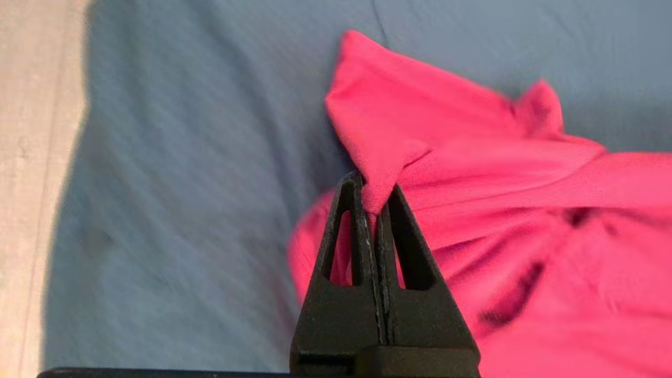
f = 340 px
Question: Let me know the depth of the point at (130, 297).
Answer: 18.4 centimeters

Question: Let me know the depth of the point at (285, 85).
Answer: 21.5 centimeters

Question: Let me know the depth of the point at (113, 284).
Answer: 18.5 centimeters

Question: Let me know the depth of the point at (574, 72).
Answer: 26.3 centimeters

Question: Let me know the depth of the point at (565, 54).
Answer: 26.4 centimeters

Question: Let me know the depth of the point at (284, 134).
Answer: 20.6 centimeters

